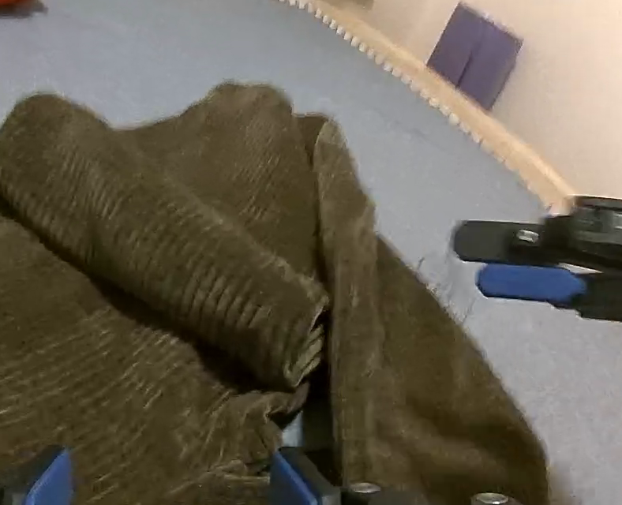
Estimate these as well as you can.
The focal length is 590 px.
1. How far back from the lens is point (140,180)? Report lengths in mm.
321 millimeters.
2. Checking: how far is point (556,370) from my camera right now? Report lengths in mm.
550 millimeters.
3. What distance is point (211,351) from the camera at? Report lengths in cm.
30.6 centimeters.
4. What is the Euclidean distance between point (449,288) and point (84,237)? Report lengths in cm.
36.2 centimeters.
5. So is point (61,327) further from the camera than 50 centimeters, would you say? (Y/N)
N.
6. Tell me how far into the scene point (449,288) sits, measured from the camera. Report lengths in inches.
22.3 inches.
